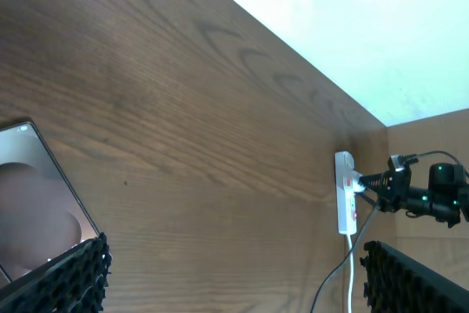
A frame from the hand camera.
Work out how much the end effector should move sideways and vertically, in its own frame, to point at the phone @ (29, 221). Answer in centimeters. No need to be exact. left by 20 centimeters, down by 9 centimeters
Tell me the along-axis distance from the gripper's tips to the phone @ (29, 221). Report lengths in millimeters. 133 millimeters
